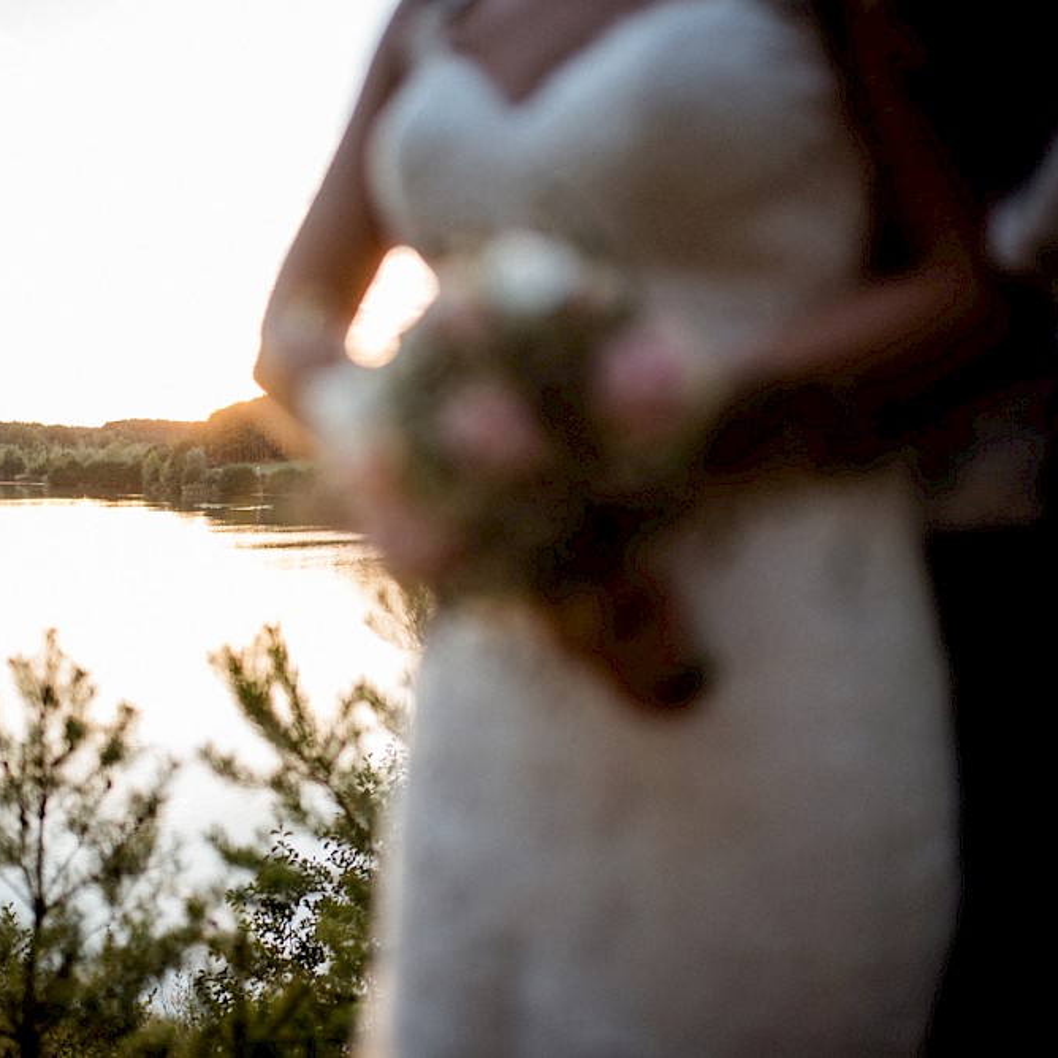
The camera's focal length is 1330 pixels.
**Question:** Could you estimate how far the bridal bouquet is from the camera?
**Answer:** approx. 84.1 cm

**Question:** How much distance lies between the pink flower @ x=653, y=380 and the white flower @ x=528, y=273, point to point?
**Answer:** approx. 10.7 cm

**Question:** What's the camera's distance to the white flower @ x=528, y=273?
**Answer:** approx. 84.7 cm

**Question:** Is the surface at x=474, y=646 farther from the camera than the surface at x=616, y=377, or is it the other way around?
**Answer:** the surface at x=474, y=646

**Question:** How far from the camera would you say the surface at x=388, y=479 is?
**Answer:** approx. 88.1 cm

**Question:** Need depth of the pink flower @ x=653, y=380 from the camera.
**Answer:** approx. 82.4 cm

